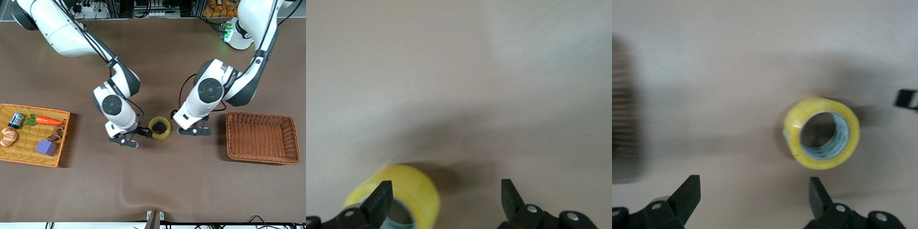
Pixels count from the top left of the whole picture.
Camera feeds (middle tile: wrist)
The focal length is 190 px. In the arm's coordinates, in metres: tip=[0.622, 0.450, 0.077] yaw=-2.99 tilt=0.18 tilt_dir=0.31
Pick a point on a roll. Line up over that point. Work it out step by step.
Roll: pixel (399, 193)
Where the gripper would land: (461, 153)
Gap right in the picture ≈ -0.063 m
Gap up in the picture ≈ -0.034 m
Picture right, in the arm's axes = (cos(yaw), sin(yaw)) = (cos(-2.99), sin(-2.99)) = (-0.989, -0.151)
Picture up, in the arm's axes = (-sin(yaw), cos(yaw)) = (0.151, -0.989)
Move = gap right × picture right + gap up × picture up = -0.063 × (-0.989, -0.151) + (-0.034) × (0.151, -0.989) = (0.057, 0.043) m
Target = tip + move = (0.622, 0.450) + (0.057, 0.043) = (0.679, 0.493) m
Length of the move = √(0.057² + 0.043²) = 0.071 m
Lined up already (within 0.02 m)? 0.071 ≥ 0.02, so no
